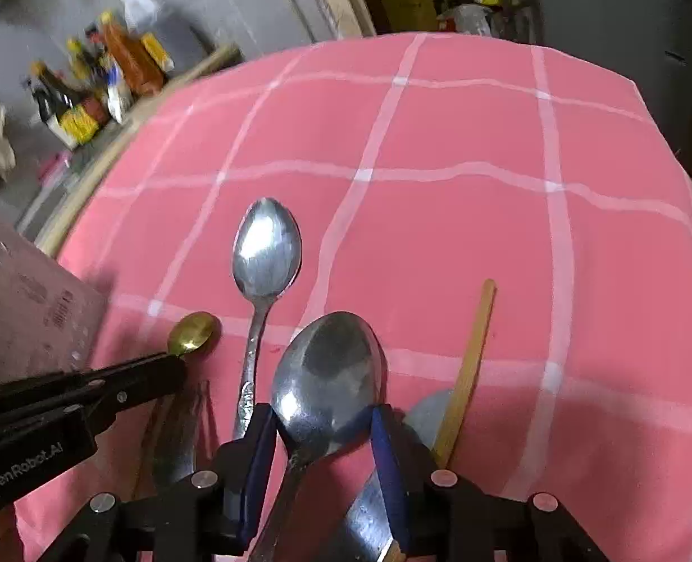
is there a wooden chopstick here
Yes.
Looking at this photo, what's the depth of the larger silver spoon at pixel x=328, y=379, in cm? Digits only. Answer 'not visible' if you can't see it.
11.6
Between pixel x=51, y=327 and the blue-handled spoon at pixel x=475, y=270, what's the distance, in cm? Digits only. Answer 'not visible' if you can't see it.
not visible
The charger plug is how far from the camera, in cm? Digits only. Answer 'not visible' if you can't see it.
not visible
